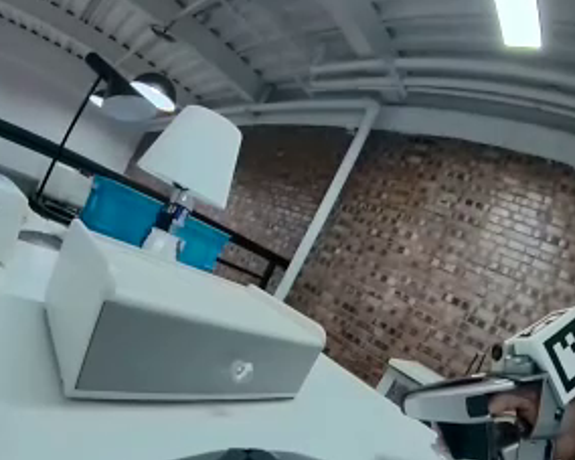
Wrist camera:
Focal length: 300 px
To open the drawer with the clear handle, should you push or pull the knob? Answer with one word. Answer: Pull
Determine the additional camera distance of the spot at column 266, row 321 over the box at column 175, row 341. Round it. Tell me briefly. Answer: Roughly 0.1 meters farther from the camera.
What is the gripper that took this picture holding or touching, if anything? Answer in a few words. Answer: Nothing that can be seen
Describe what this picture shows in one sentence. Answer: A tilted view of a room with a brick wall and exposed ceiling pipes shows a white drawer unit with a grey front and clear knob on a white surface, with a white-shaded lamp and blue bins behind it and a hand with a handheld device at the right edge.
